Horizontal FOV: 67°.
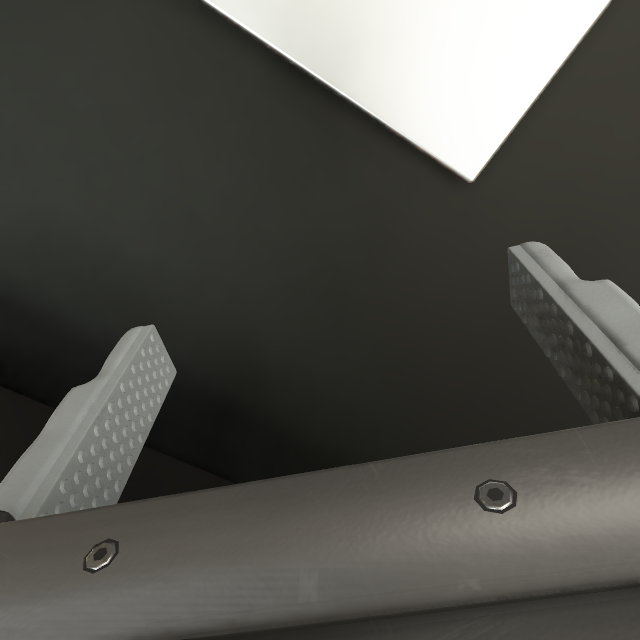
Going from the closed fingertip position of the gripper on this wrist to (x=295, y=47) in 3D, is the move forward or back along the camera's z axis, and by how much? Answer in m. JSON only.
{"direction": "forward", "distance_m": 0.070}

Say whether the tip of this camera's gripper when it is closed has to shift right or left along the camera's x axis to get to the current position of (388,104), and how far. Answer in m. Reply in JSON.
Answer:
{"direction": "right", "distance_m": 0.030}

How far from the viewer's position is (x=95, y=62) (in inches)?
9.40

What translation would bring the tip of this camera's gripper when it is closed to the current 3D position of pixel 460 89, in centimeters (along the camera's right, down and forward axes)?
(6.4, -10.8, 7.8)

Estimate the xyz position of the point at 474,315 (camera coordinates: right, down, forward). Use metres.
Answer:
(0.098, -0.003, 0.307)

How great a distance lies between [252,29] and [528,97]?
0.13 meters

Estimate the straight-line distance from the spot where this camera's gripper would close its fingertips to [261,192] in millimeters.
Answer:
141

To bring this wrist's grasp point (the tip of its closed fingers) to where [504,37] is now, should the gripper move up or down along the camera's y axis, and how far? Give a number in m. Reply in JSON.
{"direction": "up", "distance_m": 0.127}

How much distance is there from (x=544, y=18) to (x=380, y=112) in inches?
3.18

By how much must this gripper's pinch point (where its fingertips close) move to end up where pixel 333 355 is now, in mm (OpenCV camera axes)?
(6, 26, 171)

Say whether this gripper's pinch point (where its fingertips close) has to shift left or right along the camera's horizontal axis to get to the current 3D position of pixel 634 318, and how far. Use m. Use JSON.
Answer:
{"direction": "right", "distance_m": 0.061}

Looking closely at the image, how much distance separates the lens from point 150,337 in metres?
0.15

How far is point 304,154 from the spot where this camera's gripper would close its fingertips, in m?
0.14

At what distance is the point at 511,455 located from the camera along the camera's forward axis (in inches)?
2.39

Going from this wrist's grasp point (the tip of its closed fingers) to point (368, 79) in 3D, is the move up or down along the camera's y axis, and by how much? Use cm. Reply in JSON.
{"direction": "up", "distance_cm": 11.2}

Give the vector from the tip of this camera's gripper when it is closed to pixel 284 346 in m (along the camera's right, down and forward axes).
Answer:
(-0.026, 0.019, 0.168)

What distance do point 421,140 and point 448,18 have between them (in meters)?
0.05

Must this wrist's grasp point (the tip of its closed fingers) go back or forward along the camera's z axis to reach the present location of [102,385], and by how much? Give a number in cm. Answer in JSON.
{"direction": "back", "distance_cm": 2.6}

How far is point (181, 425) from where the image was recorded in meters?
0.36

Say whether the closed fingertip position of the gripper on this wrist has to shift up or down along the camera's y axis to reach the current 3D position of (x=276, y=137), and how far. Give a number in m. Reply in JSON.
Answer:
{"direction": "up", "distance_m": 0.095}
